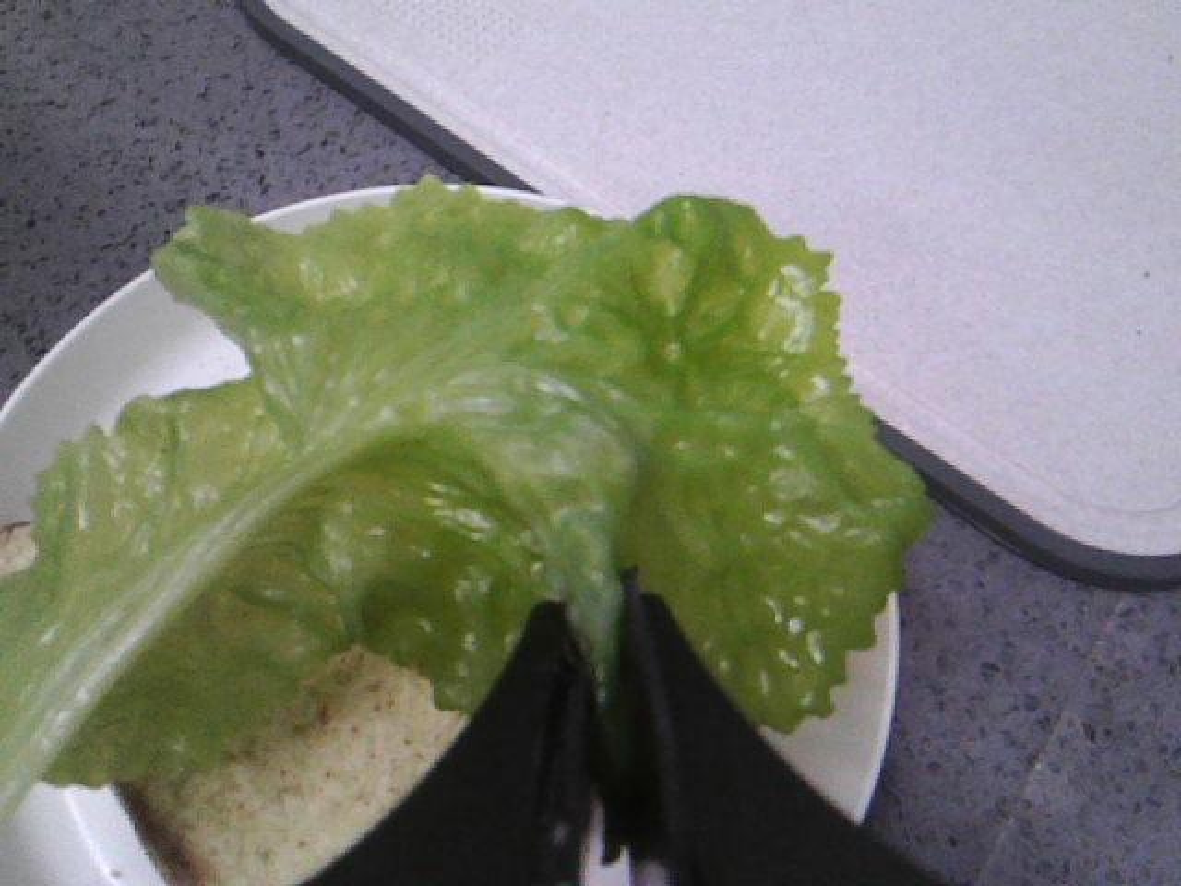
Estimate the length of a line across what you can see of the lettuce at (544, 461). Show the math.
Real size ≈ 12.9 cm
Endpoints: (36, 516), (871, 427)
Size in pixels = √((871 - 36)² + (516 - 427)²) = 840 px
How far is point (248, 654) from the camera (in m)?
0.134
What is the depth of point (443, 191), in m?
0.155
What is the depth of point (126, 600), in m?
0.125
